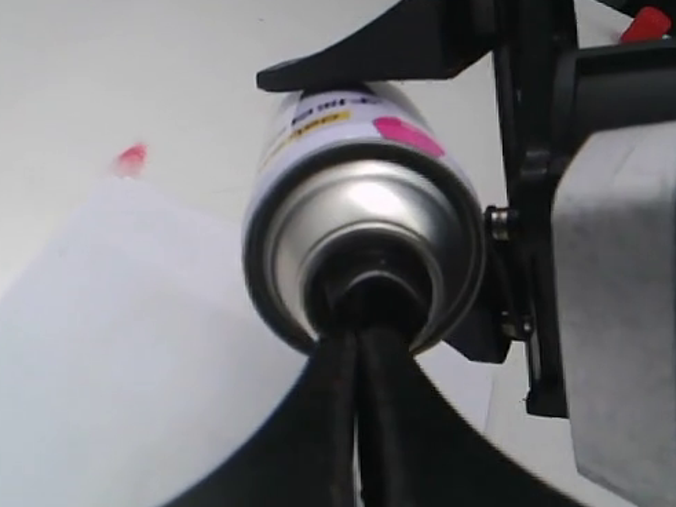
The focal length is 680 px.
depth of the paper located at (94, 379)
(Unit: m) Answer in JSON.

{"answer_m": 0.285}

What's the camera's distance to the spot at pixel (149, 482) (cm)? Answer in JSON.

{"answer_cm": 26.8}

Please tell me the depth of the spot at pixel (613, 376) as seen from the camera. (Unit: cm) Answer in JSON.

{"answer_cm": 12.0}

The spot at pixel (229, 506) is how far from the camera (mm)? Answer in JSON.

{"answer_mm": 64}

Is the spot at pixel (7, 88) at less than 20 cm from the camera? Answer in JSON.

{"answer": false}

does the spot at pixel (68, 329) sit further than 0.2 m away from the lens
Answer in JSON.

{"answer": true}

